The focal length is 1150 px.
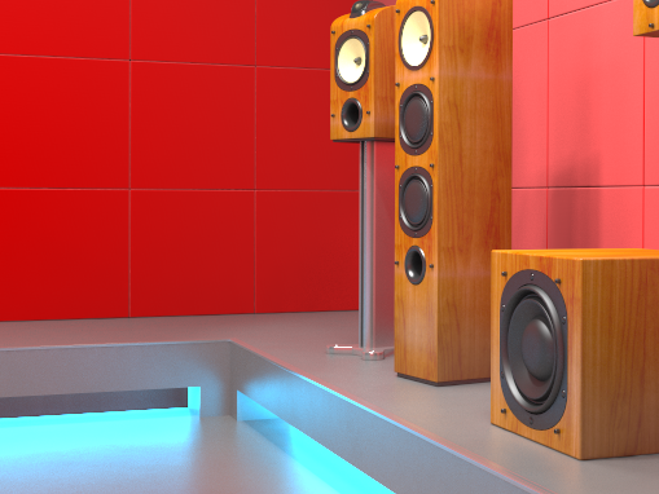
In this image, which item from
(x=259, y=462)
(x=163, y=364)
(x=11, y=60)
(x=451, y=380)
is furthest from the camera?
(x=11, y=60)

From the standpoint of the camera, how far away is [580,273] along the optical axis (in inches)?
79.7

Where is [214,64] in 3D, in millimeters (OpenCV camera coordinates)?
(-457, -730, 4568)

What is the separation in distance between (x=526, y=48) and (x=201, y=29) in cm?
156

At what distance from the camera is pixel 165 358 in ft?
12.3

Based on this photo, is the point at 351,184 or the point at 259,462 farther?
the point at 351,184

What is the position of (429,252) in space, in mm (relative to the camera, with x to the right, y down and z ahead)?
(249, 14, 2858)

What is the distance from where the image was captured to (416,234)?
291 centimetres

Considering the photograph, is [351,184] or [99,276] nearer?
[99,276]

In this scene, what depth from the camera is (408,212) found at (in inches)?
115

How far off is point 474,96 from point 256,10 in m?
1.95

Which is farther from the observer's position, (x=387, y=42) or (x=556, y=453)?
(x=387, y=42)

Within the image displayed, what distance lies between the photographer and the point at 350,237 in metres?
4.77

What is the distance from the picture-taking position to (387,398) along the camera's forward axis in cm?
268

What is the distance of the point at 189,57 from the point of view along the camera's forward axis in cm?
453

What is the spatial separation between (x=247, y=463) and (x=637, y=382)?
4.45 feet

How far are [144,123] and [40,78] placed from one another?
42cm

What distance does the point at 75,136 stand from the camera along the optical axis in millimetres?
4411

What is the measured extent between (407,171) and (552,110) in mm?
636

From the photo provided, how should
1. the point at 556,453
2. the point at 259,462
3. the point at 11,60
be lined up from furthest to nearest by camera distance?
the point at 11,60
the point at 259,462
the point at 556,453

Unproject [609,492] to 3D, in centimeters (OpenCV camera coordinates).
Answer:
(44, 39, 182)

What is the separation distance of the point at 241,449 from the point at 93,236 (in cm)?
146

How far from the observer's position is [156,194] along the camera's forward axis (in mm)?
4515
